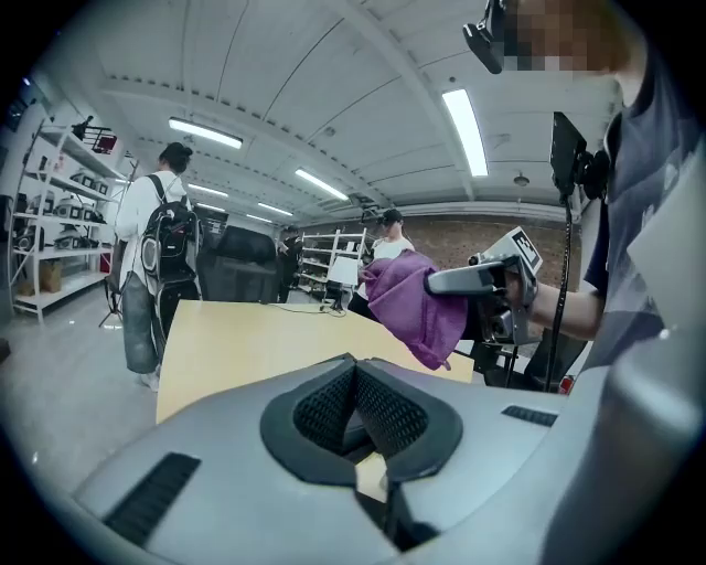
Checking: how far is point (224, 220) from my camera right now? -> about 445.0cm
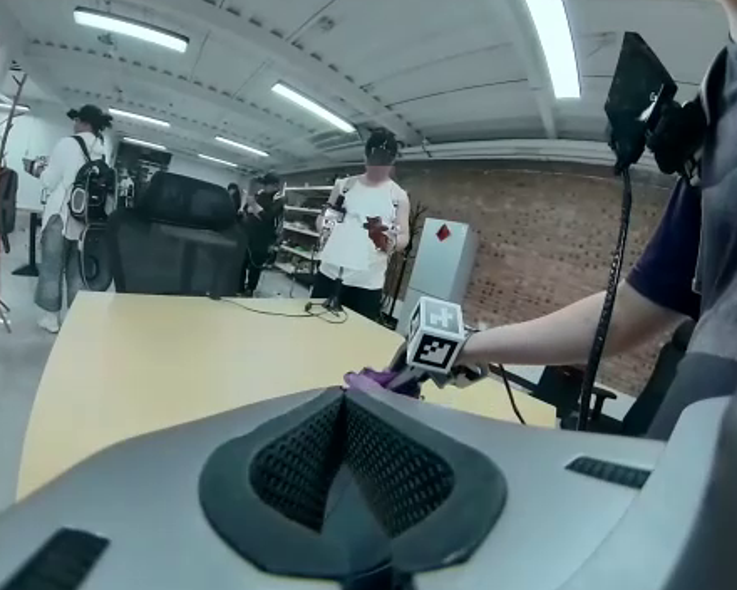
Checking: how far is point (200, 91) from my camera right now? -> about 258.0cm
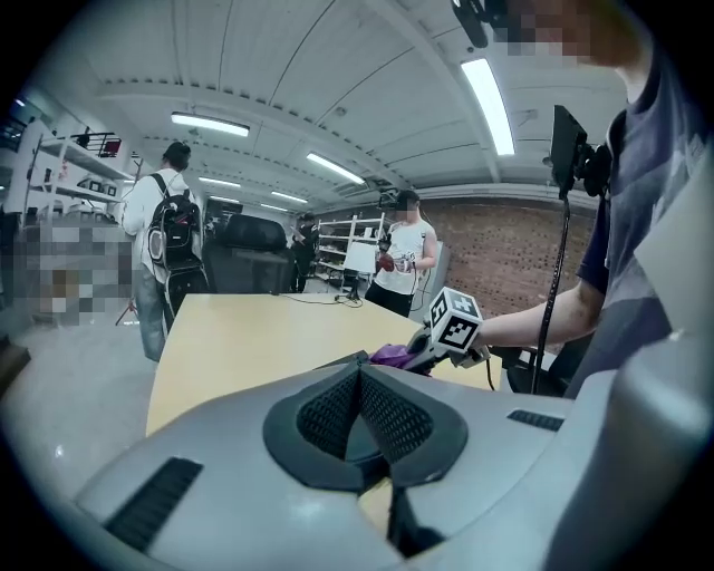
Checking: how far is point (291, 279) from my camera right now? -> about 100.3cm
